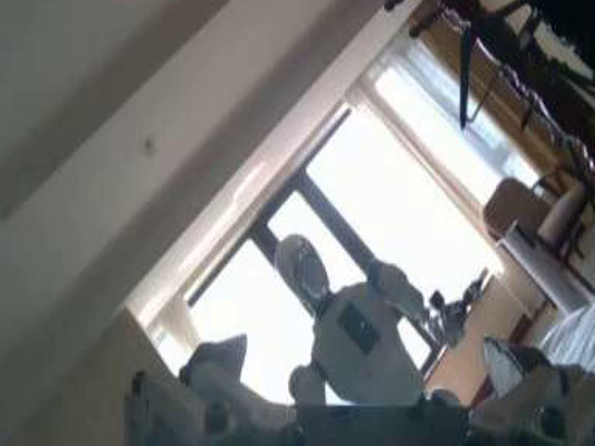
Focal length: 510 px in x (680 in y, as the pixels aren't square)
Guess how far the point at x=110, y=397 is from the lens. In m, please.
Answer: About 3.29 m.
Guess how far the point at x=81, y=113 is from the lens. In m, please.
Answer: About 2.51 m.
Guess how far the point at x=30, y=225 is from the lens. In m, please.
Answer: About 2.57 m.
Guess how far the point at x=10, y=209 is from the lens. In m, please.
Answer: About 2.36 m.
Guess how far the point at x=518, y=245 is from the lens. In m, please.
Answer: About 3.39 m.
Guess how far the point at x=420, y=96 is from the lens. In m, please.
Answer: About 5.08 m.
Please estimate how far the point at x=30, y=225 lies from the point at x=81, y=113. In m, please.
Answer: About 0.48 m.
